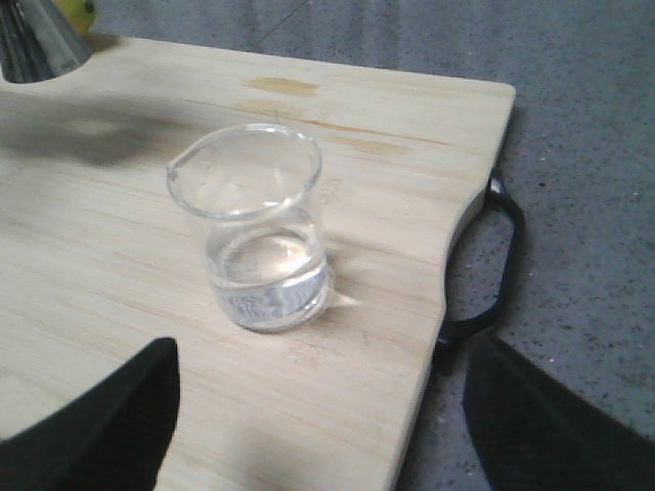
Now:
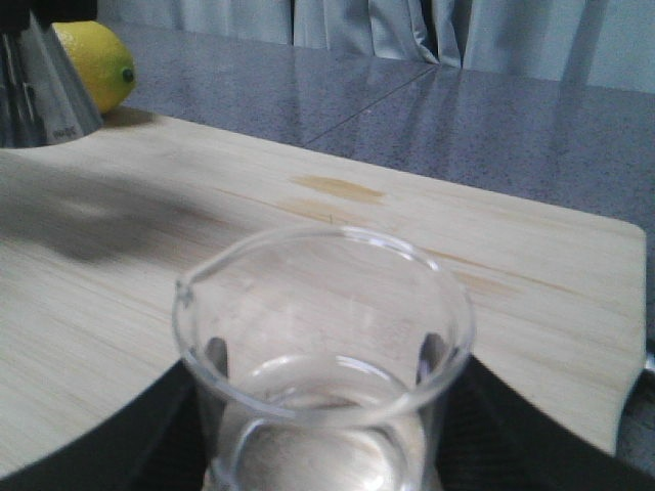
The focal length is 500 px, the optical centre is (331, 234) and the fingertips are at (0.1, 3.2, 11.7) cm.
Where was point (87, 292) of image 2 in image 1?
[105, 190]
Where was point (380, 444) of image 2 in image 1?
[299, 245]
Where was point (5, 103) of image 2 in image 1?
[20, 50]
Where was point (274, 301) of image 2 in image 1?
[225, 174]
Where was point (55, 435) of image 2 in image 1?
[112, 274]
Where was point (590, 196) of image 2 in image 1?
[491, 62]
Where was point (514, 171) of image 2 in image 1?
[433, 47]
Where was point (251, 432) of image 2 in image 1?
[227, 254]
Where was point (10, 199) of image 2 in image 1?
[26, 129]
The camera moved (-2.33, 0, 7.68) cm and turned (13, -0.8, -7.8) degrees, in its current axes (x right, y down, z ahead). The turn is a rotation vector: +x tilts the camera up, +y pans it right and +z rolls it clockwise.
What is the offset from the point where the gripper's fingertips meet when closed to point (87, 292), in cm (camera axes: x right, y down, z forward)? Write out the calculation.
Match in image 1: (105, 190)
Lens distortion: small
Without the rotation = (105, 190) rotated by (-13, 0.8, 7.8) degrees = (114, 274)
Shift in x = 114 - 87 = 27 px
Pixels from centre = 114 - 331 = -217 px
Depth = (focal length · move right - pixels from centre · move ahead) / shift = (500 · (-2.33) - (-217) · 7.68) / 27 = (-1165 - (-1666.56)) / 27 = 501.56 / 27 = 18.6 cm
Right of the camera = (x - centre x) · depth / focal length = (87 - 331) · 18.6 / 500 = -9.1 cm
Down from the camera = (y - centre y) · depth / focal length = (292 - 234) · 18.6 / 500 = 2.2 cm
From the fingertips = (right, down, depth) - fingertips = (-9.1, 2.2, 18.6) - (0.1, 3.2, 11.7) = (-9.2, -1.0, 6.9) cm
If I closed now, would that point be between the fingertips? no
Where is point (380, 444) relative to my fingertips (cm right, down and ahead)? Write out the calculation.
Match in image 1: (299, 245)
Lens distortion: small
Without the rotation = (299, 245) rotated by (-13, 0.8, 7.8) degrees = (296, 356)
Shift in y = 356 - 444 = -88 px
Pixels from centre = 356 - 234 = 122 px
Depth = (focal length · move down - pixels from centre · move ahead) / shift = (500 · 0 - 122 · 7.68) / (-88) = (0 - 936.96) / (-88) = -936.96 / (-88) = 10.6 cm
Right of the camera = (x - centre x) · depth / focal length = (380 - 331) · 10.6 / 500 = 1.0 cm
Down from the camera = (y - centre y) · depth / focal length = (444 - 234) · 10.6 / 500 = 4.5 cm
From the fingertips = (right, down, depth) - fingertips = (1.0, 4.5, 10.6) - (0.1, 3.2, 11.7) = (0.9, 1.3, -1.1) cm
If I closed now, would that point be between the fingertips? yes
